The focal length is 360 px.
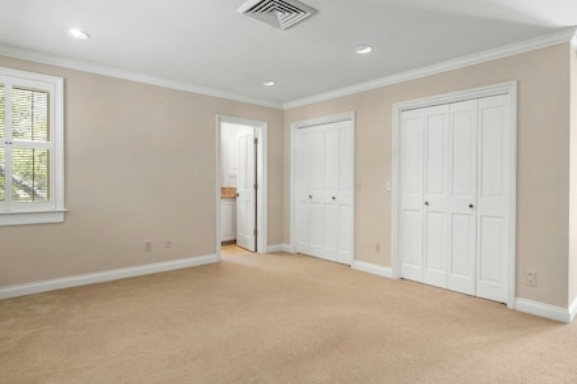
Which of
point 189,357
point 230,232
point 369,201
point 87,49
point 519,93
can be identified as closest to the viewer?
point 189,357

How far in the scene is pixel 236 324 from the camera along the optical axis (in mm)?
3133

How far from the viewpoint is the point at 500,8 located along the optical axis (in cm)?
251

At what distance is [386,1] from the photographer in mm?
2529

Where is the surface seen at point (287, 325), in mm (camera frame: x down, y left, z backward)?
(1104, -14, -3055)

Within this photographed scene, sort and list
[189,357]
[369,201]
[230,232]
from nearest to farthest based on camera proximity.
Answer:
[189,357], [369,201], [230,232]

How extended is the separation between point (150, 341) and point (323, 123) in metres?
3.72

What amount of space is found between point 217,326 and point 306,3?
2627mm

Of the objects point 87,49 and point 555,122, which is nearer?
point 555,122

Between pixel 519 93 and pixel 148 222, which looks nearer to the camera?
pixel 519 93

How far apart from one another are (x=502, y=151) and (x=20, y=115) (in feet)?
16.1

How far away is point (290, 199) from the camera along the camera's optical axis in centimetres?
613

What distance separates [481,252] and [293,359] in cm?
228

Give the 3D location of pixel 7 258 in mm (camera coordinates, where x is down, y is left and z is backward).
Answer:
(662, 2774, -4042)

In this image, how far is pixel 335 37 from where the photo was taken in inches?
127

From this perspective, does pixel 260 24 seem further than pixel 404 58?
No

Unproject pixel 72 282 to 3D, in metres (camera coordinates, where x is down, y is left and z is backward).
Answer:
(1.00, 2.35, -4.39)

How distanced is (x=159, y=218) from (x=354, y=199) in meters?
2.58

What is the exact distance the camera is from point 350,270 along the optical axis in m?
4.83

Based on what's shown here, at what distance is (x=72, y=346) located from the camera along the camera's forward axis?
285 centimetres

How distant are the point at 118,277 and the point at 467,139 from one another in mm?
4333

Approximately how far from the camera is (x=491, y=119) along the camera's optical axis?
343cm

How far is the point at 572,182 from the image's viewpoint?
294 centimetres
